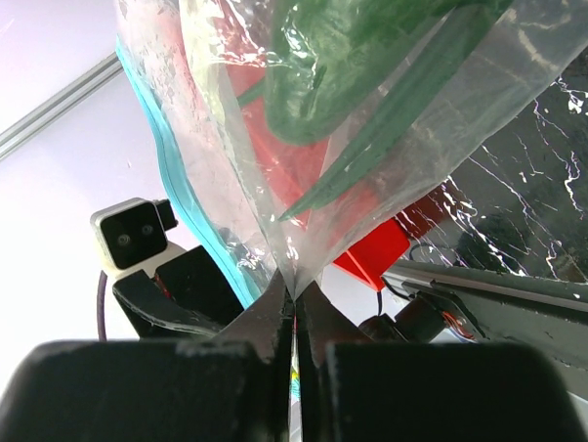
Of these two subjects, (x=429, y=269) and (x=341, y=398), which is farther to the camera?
(x=429, y=269)

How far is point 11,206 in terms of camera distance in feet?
2.740

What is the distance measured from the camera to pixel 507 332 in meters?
0.430

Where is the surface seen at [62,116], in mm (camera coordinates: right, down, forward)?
(-514, -231, 847)

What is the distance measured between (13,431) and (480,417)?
0.037 meters

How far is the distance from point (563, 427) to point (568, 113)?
0.195 m

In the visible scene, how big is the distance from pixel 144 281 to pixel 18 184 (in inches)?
30.88

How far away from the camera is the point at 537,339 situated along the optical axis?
1.232 ft

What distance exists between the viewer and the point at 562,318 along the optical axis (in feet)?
1.016

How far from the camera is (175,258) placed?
0.263m

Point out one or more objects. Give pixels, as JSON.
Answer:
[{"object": "clear zip-top bag", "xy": [218, 129]}]

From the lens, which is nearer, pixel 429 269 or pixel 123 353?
pixel 123 353

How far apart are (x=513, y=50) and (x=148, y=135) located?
82.3cm

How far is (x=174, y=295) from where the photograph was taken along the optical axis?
9.44 inches

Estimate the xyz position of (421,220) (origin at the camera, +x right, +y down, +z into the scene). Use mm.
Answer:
(142, -1, 425)

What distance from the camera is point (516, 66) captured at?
17.7 cm

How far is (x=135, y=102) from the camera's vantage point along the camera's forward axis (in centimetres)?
86.4

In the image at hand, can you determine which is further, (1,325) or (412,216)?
(1,325)
